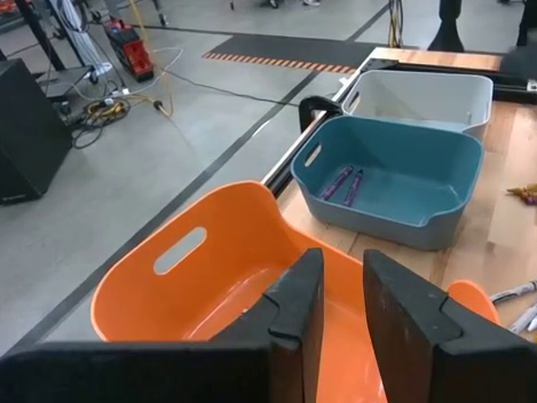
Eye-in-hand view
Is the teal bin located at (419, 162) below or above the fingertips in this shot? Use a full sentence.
In the shot, the teal bin located at (419, 162) is above the fingertips.
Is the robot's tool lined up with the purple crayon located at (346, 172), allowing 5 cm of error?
no
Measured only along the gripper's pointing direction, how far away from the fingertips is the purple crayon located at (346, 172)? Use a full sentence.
The remaining forward travel before the fingers are even with the purple crayon located at (346, 172) is 42 cm.
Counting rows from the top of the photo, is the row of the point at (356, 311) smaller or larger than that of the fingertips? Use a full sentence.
The row number is larger for the point at (356, 311).
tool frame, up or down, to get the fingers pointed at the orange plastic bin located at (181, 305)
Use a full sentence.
In gripper coordinates, pointing straight at the orange plastic bin located at (181, 305) requires the gripper to move down.
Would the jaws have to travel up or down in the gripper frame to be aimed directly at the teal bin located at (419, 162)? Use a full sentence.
In the tool frame, pointing straight at the teal bin located at (419, 162) requires the gripper to move down.
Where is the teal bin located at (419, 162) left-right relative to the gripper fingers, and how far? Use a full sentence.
Laterally, the teal bin located at (419, 162) lies away from the gripper tips by 13 cm to the right.
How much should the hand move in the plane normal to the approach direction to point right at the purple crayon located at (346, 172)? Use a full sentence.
The in-plane displacement from the gripper axis to the purple crayon located at (346, 172) amounts to 4 cm to the right and 9 cm down.
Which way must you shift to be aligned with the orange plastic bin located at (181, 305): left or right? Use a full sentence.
The lateral correction needed for the orange plastic bin located at (181, 305) is to the left.
